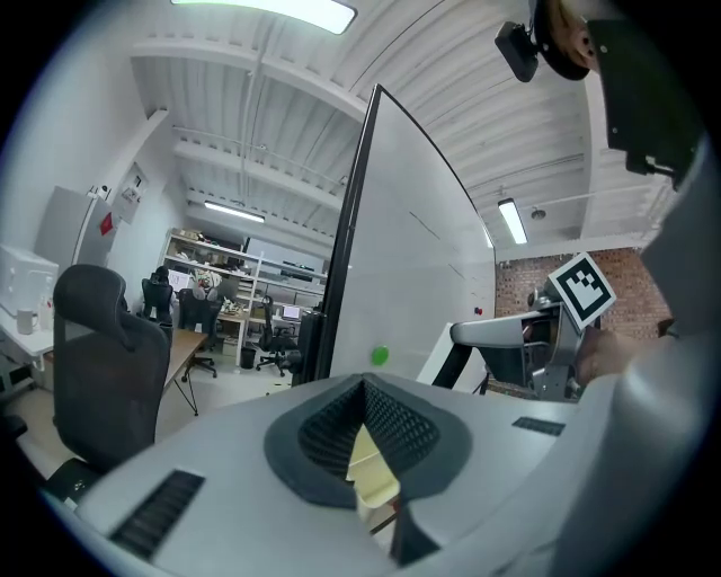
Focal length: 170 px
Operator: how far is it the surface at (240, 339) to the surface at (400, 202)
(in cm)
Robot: about 307.6 cm
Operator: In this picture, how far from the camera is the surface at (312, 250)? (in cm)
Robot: about 422.7 cm
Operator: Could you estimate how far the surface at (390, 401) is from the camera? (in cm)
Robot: about 7.7 cm
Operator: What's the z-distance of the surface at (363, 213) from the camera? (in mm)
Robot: about 250 mm
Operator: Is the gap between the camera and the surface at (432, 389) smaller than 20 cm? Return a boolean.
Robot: true
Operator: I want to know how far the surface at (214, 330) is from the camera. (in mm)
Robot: about 1764 mm
